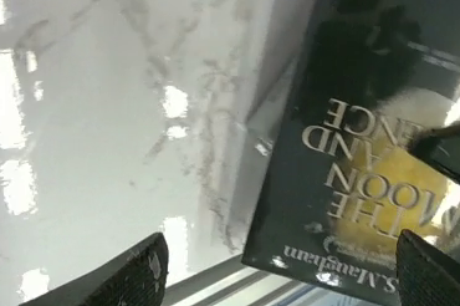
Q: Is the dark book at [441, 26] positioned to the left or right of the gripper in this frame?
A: right
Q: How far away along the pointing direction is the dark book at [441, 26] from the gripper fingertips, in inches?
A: 5.5
